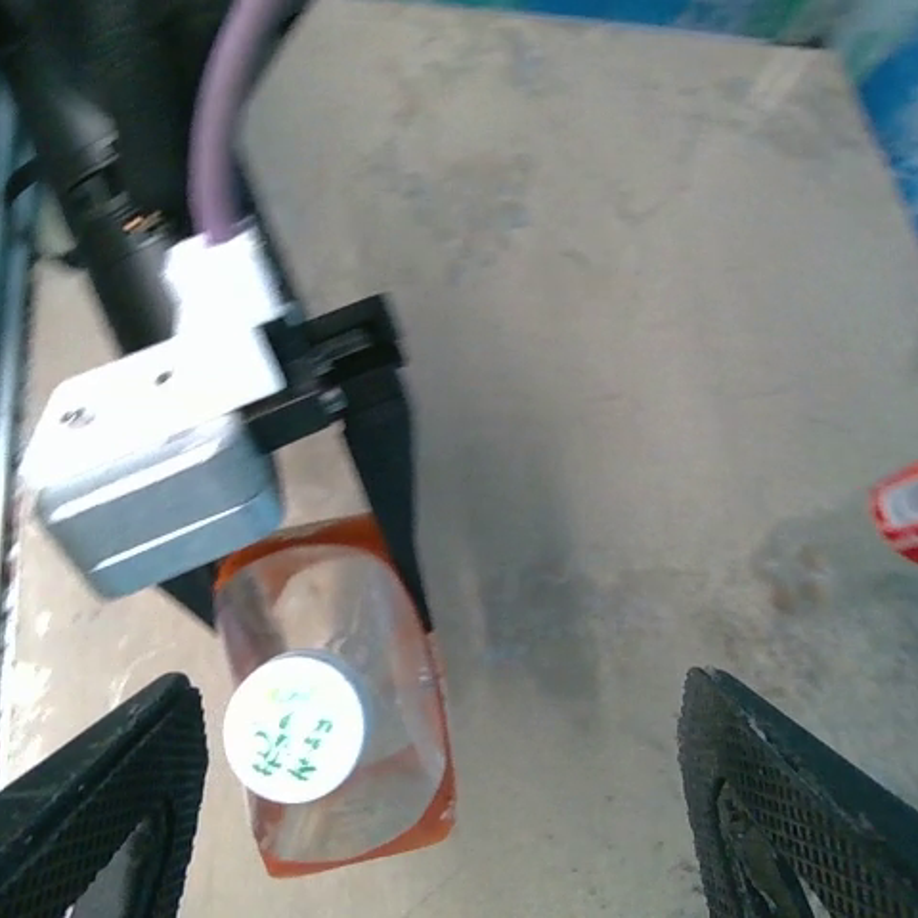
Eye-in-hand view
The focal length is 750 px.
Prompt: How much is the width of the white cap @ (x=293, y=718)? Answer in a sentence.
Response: That'd be about 28 millimeters.

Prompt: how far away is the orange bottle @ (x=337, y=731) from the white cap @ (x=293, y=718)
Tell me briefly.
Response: 9 millimeters or so.

